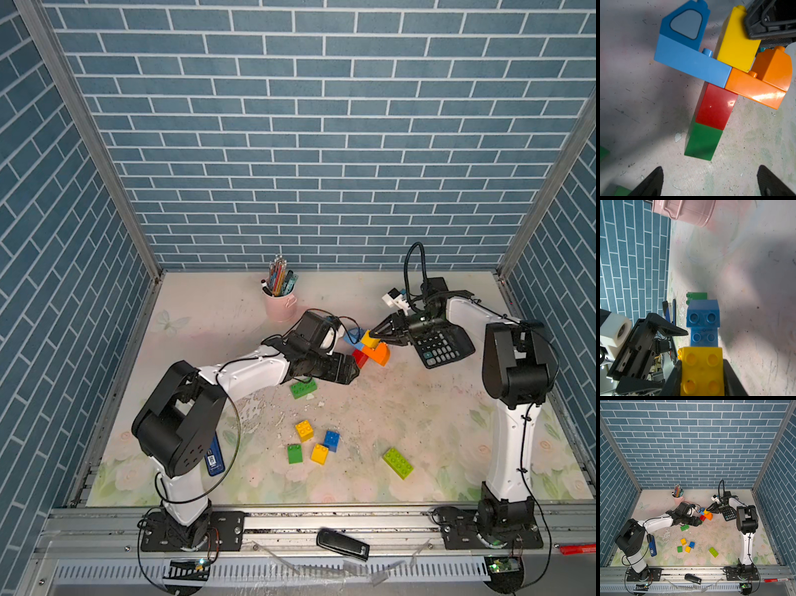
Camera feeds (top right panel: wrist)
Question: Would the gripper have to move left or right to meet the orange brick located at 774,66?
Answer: right

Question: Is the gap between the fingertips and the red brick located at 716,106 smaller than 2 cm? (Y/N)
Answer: N

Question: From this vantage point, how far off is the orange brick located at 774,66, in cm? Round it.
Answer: 10

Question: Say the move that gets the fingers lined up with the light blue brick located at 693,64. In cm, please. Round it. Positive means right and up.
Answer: (-1, 8)

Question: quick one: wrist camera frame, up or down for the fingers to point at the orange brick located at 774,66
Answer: up

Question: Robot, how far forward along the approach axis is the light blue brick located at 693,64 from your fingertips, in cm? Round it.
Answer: 3

